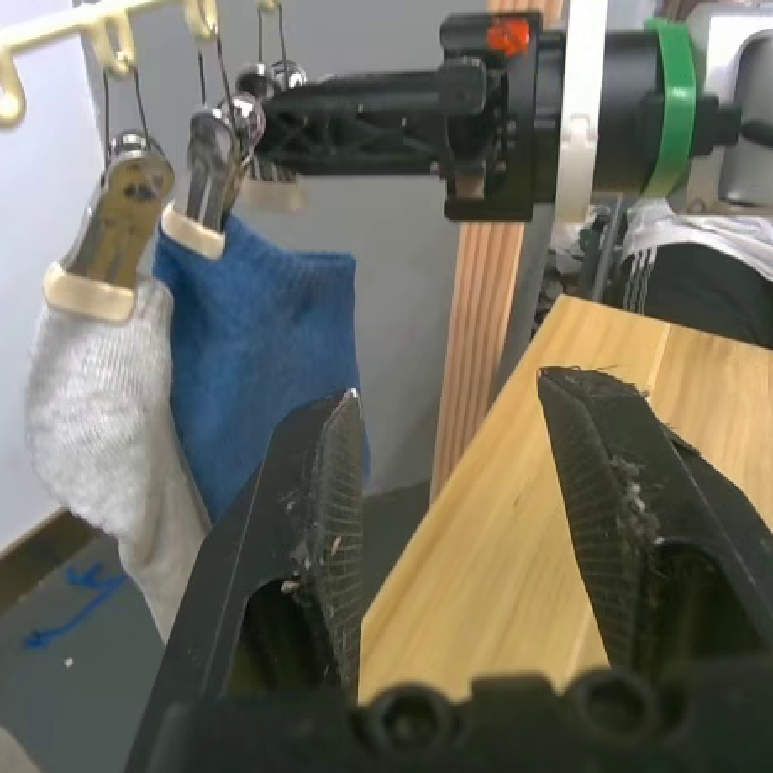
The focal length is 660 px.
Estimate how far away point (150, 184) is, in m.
0.149
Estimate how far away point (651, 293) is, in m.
0.887
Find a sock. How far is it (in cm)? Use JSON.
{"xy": [106, 457], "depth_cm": 15.4}
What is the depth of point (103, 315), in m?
0.156
